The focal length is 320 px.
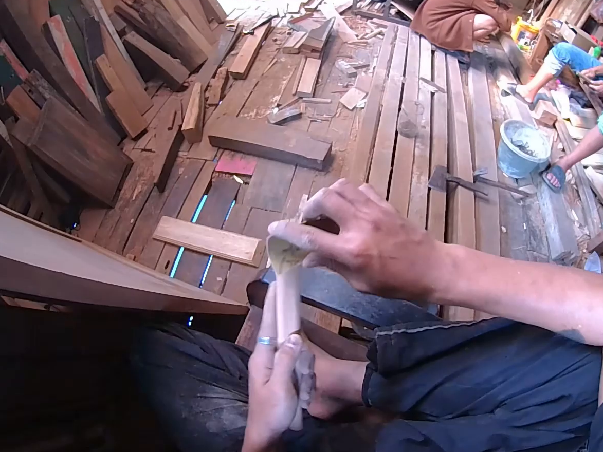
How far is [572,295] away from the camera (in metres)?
0.195

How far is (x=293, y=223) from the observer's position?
0.294 meters

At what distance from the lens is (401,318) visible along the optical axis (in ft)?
1.339

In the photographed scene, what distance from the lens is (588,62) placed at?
0.998 m

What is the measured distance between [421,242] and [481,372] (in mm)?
179

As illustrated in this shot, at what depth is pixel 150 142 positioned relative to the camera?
1434 mm

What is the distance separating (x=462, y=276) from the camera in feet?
0.820

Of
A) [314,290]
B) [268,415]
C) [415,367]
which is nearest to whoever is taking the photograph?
[268,415]

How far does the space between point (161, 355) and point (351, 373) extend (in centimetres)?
31.4

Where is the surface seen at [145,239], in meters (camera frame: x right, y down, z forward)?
(-0.651, 0.050, 1.200)

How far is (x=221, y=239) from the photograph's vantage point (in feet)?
3.724

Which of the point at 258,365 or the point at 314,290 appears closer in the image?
the point at 258,365

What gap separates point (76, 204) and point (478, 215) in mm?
1800

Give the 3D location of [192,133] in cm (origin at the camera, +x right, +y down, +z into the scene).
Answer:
(-52.6, -43.2, 139.4)

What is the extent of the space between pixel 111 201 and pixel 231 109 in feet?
2.456

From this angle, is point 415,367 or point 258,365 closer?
point 258,365

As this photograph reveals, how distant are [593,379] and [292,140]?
129.6 centimetres

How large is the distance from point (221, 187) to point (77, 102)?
0.881m

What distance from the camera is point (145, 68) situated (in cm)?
152.7

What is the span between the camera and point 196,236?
3.744 ft

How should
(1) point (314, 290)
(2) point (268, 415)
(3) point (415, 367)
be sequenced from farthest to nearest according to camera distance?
(1) point (314, 290), (3) point (415, 367), (2) point (268, 415)

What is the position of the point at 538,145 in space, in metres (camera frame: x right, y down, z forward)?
(1.149, -0.425, 1.208)
